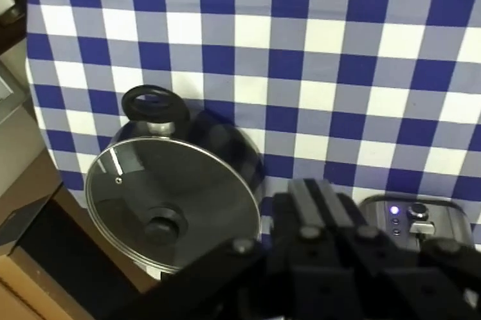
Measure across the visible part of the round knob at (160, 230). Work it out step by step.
Real size: about 5.0 cm
Edge pixels: (144, 228), (178, 234)
Size in pixels = sqrt((178 - 144)^2 + (234 - 228)^2) = 35 px
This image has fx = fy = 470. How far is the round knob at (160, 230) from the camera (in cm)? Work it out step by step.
Distance from the camera = focal length * real size / size in pixels = 470 * 5.0 / 35 = 67.1 cm
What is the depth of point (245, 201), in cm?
63.5
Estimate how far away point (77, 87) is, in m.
0.703
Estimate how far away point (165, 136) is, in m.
0.603
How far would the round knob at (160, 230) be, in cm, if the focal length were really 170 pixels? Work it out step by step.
Distance from the camera = focal length * real size / size in pixels = 170 * 5.0 / 35 = 24.3 cm
